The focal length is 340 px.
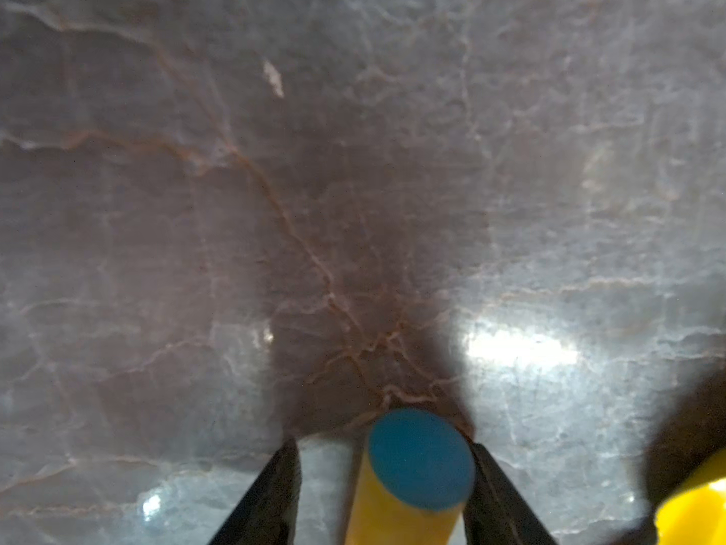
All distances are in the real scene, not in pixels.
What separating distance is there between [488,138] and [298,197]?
4.0 centimetres

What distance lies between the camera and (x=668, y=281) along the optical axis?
7.7cm

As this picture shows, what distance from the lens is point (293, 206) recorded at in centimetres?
7.3

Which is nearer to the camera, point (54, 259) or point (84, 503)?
point (54, 259)

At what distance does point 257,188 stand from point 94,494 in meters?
0.099

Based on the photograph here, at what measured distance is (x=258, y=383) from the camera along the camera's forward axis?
0.089m

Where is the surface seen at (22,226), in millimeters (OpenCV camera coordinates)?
(-71, -9, 75)

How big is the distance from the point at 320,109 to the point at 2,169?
6.5cm

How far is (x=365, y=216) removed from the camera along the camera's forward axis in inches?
2.88

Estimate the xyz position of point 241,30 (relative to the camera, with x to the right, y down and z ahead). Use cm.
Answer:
(-2.1, -4.0, 6.2)

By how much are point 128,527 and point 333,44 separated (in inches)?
5.40

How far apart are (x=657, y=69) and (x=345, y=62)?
0.059 meters

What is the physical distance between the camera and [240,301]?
8.1 centimetres

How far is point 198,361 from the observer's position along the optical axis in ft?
0.284

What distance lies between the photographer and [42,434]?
0.096m

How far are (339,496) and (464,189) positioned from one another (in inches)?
3.52

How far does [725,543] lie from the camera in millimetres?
100

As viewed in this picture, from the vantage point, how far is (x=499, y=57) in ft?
0.203

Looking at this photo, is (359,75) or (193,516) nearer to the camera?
(359,75)

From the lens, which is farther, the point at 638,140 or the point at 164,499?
the point at 164,499

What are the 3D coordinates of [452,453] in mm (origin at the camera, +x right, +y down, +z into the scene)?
(21, 39, 78)
